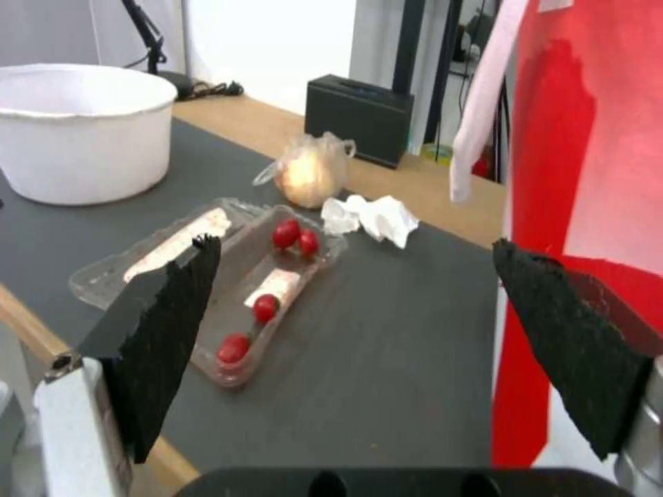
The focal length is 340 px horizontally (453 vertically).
If you stretched a string from the spot at (397,317) straight to the spot at (615,333), how long would it be, in inches? Format: JSON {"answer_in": 10.8}
In this picture, how far from the camera is the spot at (608,329), in inches? Format: JSON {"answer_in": 3.0}
Find the distance between the spot at (345,58) and the camera. Measure in inches. Format: JSON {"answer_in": 31.2}
Between the spot at (608,329) and the spot at (303,412), how far is it, in inches? Format: JSON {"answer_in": 8.3}
The spot at (615,333) further away than the spot at (251,213)? Format: JSON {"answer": false}
Is the spot at (397,317) at a shallower depth than the spot at (348,120)? Format: JSON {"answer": true}
So how far away from us is the spot at (303,412) in this picture, in inches? Format: JSON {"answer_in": 10.0}
distance from the spot at (348,120) to the spot at (345,58), in inches? Format: JSON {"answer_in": 7.4}
